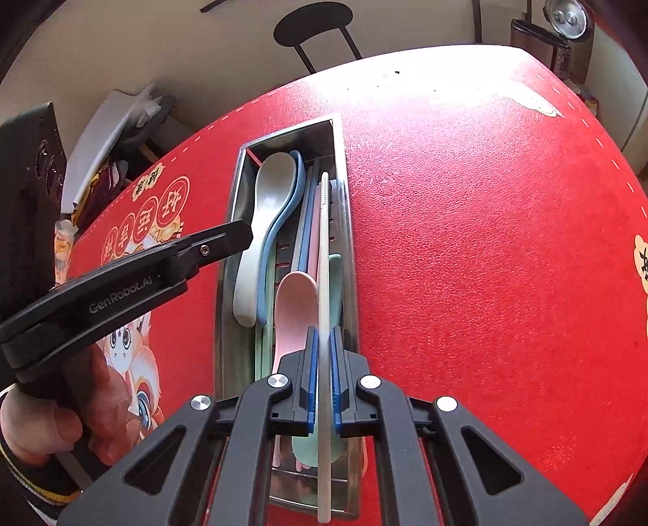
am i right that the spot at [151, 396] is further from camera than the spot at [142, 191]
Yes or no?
No
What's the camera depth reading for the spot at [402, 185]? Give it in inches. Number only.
7.2
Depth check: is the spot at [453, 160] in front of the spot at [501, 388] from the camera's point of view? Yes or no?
No
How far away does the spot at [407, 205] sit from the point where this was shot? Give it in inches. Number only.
7.0
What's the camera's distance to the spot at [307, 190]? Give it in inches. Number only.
8.1
